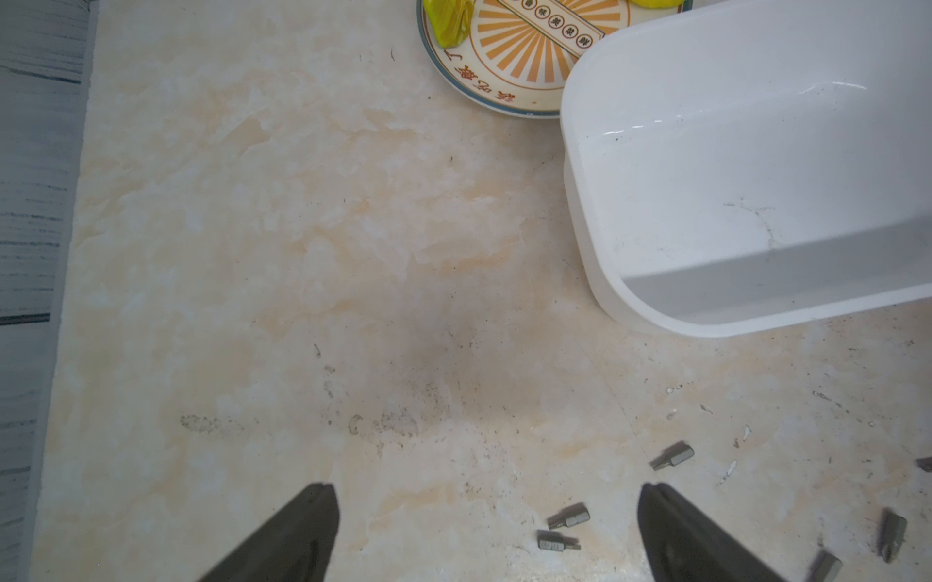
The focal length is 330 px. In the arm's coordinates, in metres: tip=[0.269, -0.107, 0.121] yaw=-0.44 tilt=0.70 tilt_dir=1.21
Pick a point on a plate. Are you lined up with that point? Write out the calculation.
Plate: at (509, 65)
Where the gripper would land if it went straight down: (485, 432)
Gap right in the picture ≈ 0.022 m
Gap up in the picture ≈ 0.249 m
Picture right, in the arm's axes = (cos(yaw), sin(yaw)) = (cos(-0.44), sin(-0.44)) = (0.905, -0.426)
Picture up, in the arm's axes = (-sin(yaw), cos(yaw)) = (0.426, 0.905)
Move = gap right · picture right + gap up · picture up = 0.022 · (0.905, -0.426) + 0.249 · (0.426, 0.905) = (0.126, 0.216) m
Target = tip + move = (0.269, -0.107) + (0.126, 0.216) = (0.395, 0.109) m
Length of the move = √(0.126² + 0.216²) = 0.250 m
Lined up (within 0.02 m)? 0.250 ≥ 0.02, so no
